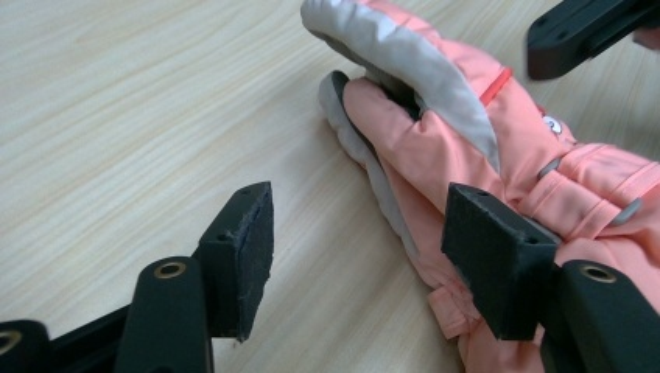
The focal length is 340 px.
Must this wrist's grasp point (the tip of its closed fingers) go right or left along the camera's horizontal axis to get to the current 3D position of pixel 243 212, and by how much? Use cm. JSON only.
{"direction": "left", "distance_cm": 3.1}

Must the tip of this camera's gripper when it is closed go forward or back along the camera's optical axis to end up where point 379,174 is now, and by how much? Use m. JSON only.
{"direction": "forward", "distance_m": 0.073}

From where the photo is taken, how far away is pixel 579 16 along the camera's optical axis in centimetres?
13.9

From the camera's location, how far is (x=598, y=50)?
14.1 cm

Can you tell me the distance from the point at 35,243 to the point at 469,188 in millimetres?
198

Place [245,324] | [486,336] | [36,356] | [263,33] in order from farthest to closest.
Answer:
1. [263,33]
2. [486,336]
3. [245,324]
4. [36,356]

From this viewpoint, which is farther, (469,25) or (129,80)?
(469,25)

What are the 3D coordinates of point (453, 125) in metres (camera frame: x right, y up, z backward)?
(0.053, 0.026, -0.144)

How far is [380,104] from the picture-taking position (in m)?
0.17

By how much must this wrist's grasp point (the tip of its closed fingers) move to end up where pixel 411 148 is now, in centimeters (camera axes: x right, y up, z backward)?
(2.7, 2.4, -3.6)

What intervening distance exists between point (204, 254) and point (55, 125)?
0.20 m

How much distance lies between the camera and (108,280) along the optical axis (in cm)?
16.1

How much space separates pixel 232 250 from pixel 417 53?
116mm

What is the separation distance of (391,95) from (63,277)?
18.2 centimetres

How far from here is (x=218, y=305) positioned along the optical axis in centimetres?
7.2

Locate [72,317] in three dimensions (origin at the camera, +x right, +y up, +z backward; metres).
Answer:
(-0.116, -0.059, -0.151)

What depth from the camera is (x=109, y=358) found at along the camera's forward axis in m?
0.06

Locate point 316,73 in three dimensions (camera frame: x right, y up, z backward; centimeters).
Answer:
(-1.0, 8.4, -25.1)

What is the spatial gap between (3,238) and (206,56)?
16.0 cm

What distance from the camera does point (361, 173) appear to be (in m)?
0.21

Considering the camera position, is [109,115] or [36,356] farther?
[109,115]

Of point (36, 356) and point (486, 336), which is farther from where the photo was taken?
point (486, 336)

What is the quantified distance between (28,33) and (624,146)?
445mm

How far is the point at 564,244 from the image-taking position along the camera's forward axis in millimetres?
110

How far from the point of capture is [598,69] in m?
0.30

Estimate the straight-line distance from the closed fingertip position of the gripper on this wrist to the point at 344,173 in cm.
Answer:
9.8

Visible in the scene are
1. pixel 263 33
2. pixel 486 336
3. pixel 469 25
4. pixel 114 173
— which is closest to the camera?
pixel 486 336
